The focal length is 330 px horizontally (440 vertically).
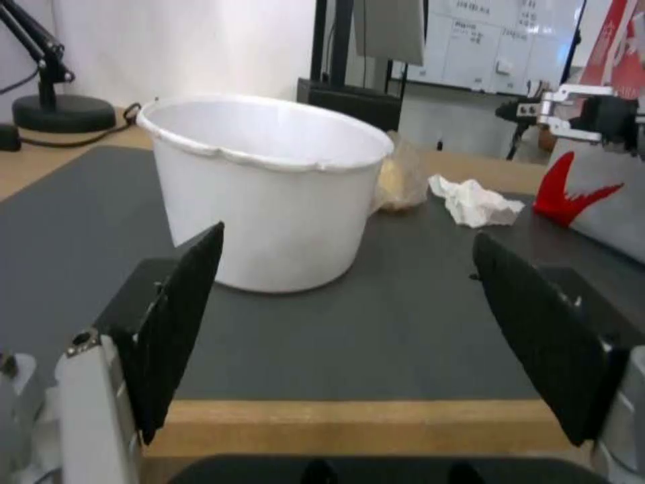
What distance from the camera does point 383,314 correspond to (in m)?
0.274

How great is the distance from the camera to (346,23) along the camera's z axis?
86.1 cm

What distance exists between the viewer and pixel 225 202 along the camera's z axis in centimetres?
23.1

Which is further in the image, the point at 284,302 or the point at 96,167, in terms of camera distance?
the point at 96,167

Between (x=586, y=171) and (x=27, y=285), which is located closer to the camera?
(x=27, y=285)

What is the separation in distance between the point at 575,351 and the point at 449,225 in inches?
15.10

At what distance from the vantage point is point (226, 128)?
1.283 feet

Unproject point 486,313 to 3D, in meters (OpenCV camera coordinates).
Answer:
(0.149, 0.048, 0.294)

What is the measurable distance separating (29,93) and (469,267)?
2.945 ft

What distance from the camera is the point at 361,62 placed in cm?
275.1

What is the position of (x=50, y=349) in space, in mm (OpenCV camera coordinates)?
(-166, 49, 194)

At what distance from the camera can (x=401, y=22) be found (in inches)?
67.75

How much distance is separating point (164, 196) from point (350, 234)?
0.519ft

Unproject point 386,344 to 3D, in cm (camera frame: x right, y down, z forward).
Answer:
(4.9, 5.8, 24.8)

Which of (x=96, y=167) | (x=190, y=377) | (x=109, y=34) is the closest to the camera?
(x=190, y=377)

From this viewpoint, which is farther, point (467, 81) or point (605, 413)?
point (467, 81)

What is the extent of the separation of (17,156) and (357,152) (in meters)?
0.446

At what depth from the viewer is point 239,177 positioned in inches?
8.67

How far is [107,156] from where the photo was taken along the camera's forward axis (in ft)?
1.518

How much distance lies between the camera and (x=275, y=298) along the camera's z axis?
269 mm

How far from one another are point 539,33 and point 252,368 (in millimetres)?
3519

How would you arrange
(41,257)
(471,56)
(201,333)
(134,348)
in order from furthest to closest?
(471,56), (41,257), (201,333), (134,348)

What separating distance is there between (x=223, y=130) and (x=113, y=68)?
522mm
